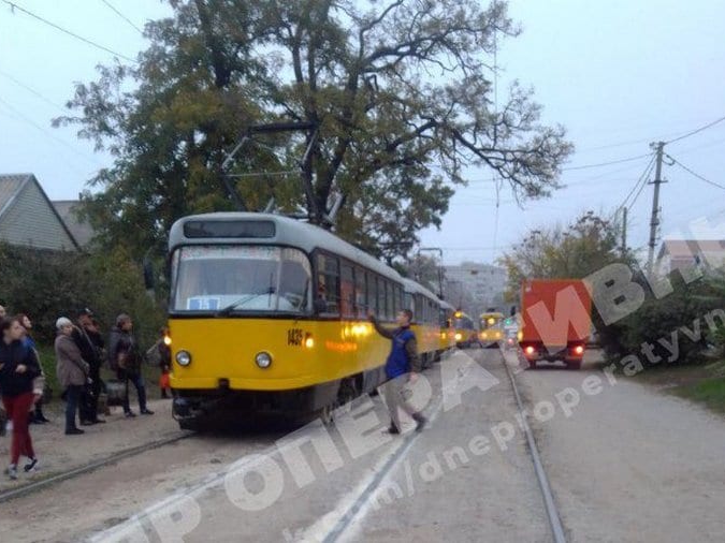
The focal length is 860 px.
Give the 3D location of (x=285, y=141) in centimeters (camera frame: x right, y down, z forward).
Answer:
(-258, -435, 2862)

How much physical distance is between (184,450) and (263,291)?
2.44 metres

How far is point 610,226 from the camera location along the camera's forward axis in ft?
164

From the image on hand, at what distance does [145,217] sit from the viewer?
28583 mm

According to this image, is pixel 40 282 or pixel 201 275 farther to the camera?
pixel 40 282

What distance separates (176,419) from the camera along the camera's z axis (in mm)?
13567

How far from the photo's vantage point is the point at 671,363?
1052 inches

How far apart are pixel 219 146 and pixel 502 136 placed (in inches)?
375

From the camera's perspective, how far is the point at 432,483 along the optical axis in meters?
9.56

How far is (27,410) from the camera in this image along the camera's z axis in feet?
31.5

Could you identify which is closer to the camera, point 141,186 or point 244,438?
point 244,438

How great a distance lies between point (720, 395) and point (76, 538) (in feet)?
48.9

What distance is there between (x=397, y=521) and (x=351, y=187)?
67.5ft

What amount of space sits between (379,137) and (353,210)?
363 inches

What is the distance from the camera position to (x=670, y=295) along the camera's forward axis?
2626cm

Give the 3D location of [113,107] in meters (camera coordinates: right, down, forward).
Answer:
(-8.25, -5.43, 28.53)

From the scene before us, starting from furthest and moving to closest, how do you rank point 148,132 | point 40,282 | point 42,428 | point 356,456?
point 148,132 → point 40,282 → point 42,428 → point 356,456

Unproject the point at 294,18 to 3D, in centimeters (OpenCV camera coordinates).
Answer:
(-213, -795, 2695)

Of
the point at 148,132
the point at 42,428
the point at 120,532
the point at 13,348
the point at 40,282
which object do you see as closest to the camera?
the point at 120,532

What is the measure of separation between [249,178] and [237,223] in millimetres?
13681

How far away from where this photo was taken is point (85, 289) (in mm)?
20413

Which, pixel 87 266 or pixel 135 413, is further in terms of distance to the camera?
pixel 87 266

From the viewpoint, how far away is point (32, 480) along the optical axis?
9455 millimetres
